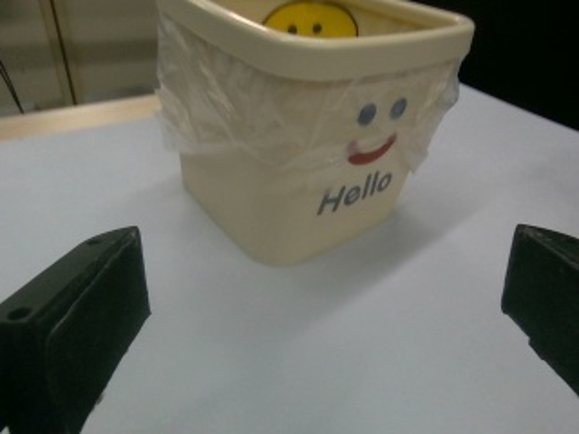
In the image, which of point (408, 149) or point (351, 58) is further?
point (408, 149)

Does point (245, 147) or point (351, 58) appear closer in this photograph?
point (351, 58)

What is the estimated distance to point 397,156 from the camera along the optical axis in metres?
0.26

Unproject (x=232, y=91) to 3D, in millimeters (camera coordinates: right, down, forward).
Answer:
(-30, -67, 208)

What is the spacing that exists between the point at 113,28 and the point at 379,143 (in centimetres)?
140.5

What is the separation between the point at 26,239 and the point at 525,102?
1.13m

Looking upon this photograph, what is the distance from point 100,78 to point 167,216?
1.34 meters

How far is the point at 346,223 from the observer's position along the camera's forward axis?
27.8cm

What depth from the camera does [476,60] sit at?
43.14 inches

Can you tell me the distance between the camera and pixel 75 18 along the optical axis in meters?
1.25

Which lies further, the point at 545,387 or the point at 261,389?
the point at 545,387

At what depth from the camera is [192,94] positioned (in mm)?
240

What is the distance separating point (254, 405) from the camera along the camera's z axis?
0.627 feet

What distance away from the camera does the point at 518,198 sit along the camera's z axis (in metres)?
0.38

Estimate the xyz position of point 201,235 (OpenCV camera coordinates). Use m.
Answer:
(-0.063, 0.014, 0.281)

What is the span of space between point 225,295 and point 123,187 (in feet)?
0.45

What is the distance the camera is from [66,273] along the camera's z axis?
7.0cm
